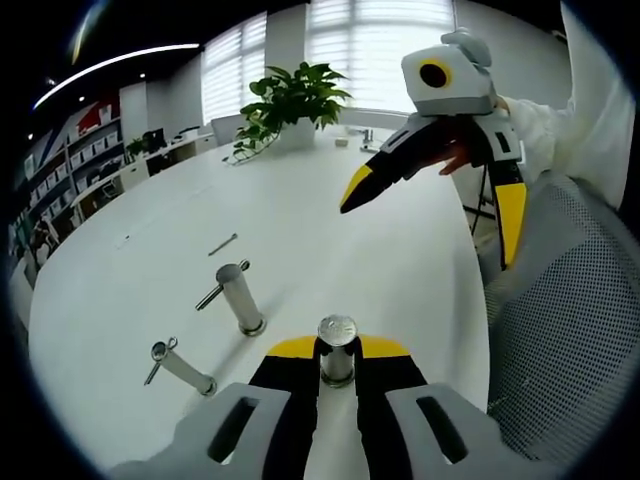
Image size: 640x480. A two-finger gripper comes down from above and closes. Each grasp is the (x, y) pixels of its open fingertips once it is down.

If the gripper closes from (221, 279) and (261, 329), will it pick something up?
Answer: Yes

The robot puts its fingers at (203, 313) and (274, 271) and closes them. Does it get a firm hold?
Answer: Yes

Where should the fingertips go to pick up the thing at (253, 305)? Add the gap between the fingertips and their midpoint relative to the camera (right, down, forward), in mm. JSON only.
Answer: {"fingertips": [[211, 303], [269, 308]], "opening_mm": 50, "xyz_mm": [-71, 47, 144]}

